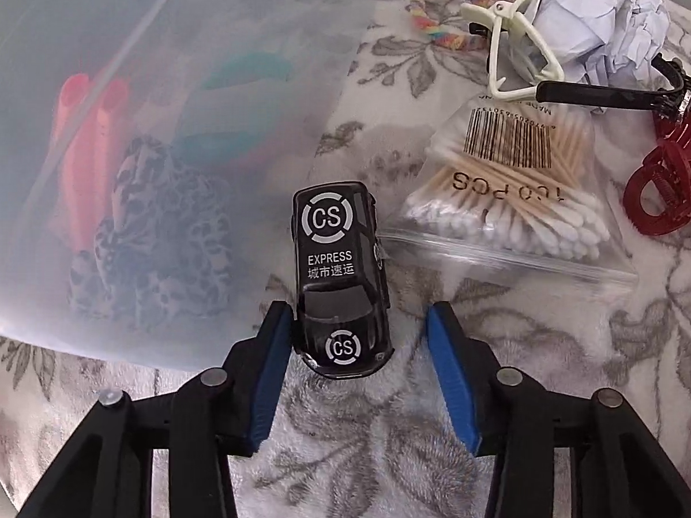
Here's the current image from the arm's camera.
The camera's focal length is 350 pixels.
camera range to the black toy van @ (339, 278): 11.6 centimeters
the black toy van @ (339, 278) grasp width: 3.1 centimeters
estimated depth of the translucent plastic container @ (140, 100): 7.8 centimeters
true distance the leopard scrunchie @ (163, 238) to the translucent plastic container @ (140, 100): 4.5 centimeters
